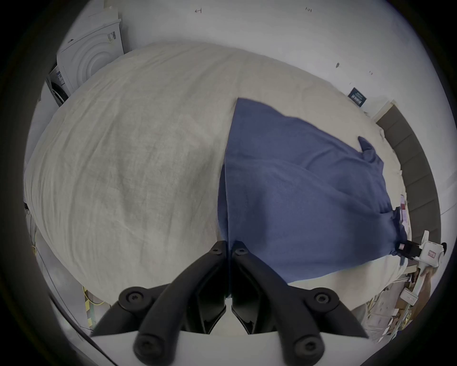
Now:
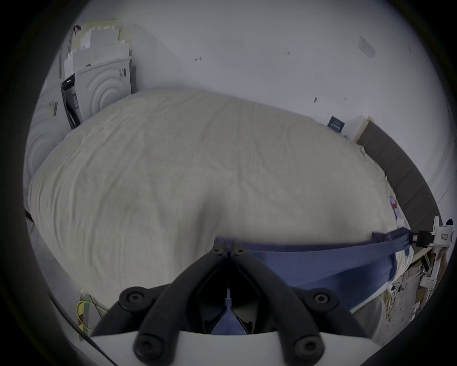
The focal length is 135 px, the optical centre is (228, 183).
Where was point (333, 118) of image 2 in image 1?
[354, 89]
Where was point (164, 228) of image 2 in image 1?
[129, 223]
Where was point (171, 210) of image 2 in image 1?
[137, 199]
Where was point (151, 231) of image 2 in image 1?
[117, 227]
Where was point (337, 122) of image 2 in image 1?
[358, 95]
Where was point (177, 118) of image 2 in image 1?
[164, 73]
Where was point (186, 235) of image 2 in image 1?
[154, 234]
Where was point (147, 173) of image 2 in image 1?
[115, 149]
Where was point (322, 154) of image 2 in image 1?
[343, 128]
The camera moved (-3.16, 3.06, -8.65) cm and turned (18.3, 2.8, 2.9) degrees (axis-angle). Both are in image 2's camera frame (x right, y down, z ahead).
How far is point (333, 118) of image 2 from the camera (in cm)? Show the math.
In image 1: (354, 89)
Lens distortion: too large to triangulate
Depth ~ 87.8 cm
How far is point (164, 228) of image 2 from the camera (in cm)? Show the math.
In image 1: (129, 223)
Lens distortion: too large to triangulate
Depth ~ 20.3 cm
